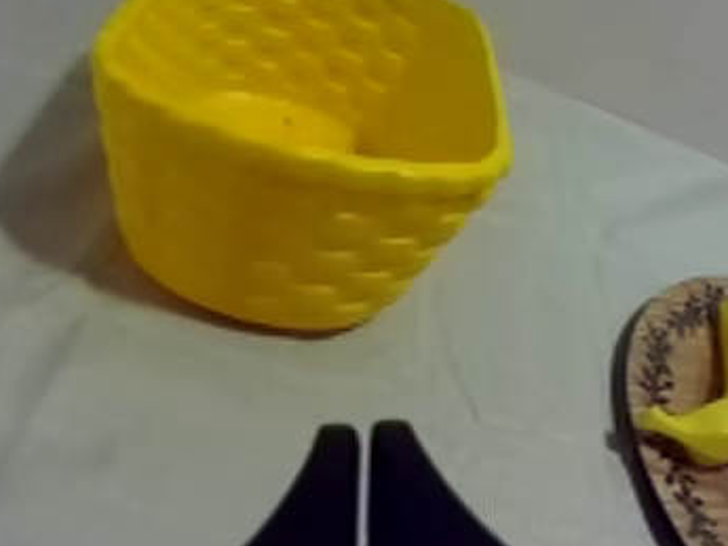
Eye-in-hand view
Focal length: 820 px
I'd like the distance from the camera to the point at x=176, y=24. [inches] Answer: 17.3
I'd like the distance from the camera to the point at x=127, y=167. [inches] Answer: 13.2
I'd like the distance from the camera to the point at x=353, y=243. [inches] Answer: 13.3
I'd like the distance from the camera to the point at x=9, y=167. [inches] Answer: 16.5
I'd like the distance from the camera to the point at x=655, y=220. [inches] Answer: 22.8
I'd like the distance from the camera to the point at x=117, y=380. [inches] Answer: 13.5
